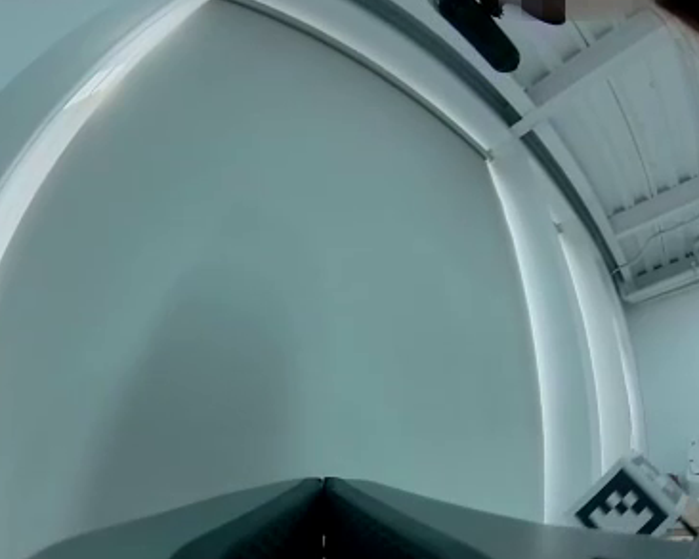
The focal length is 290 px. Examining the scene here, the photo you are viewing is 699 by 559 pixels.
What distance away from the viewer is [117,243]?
0.369 m

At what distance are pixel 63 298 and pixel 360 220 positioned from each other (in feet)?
1.998

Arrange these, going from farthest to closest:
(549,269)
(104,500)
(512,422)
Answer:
(549,269), (512,422), (104,500)

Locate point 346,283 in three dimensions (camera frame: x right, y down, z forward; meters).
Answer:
(-0.006, 0.007, 0.600)

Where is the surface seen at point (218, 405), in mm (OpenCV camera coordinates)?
(-187, 175, 356)

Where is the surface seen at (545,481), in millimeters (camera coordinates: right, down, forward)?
(806, 754, 851)

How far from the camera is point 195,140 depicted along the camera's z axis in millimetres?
533

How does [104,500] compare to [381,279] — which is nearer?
[104,500]

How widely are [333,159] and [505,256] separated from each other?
882 mm

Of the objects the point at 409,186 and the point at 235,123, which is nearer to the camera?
the point at 235,123

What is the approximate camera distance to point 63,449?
0.697 feet

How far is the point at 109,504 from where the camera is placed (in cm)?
21.3

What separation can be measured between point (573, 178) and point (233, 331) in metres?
2.525

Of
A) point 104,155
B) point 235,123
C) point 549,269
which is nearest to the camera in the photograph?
point 104,155

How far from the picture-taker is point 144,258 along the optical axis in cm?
38.5

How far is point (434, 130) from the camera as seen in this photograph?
131.7 centimetres

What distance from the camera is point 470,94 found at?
137.3 centimetres

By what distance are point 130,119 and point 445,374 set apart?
2.956ft

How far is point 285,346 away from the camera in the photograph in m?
0.460

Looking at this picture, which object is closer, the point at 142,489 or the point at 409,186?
the point at 142,489

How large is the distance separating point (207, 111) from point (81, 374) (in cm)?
59.2

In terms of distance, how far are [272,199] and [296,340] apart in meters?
0.296

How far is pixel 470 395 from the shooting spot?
0.707 metres
